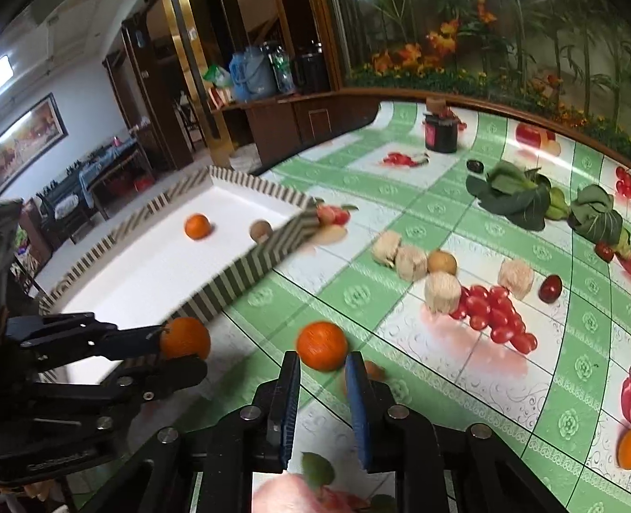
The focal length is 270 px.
Operator: Report the depth value at pixel (303, 156). A rough figure will do.
Robot: 46cm
Operator: Pixel (494, 407) is it farther from camera than pixel (450, 454)?
Robot: yes
Operator: Let me check the distance from pixel (426, 181) to pixel (151, 153). A rough figure will do.
Robot: 397cm
Operator: What's the 3D distance pixel (303, 156) to pixel (494, 407)? A rough figure will do.
Robot: 45cm
Operator: What's the camera depth reading for pixel (151, 153)? A rough figure will do.
Robot: 314cm
Operator: Guess how far pixel (111, 363) is from the lens. A rough figure will do.
Robot: 19cm
Operator: distance from pixel (182, 189) to pixel (450, 454)? A rough figure will do.
Robot: 42cm
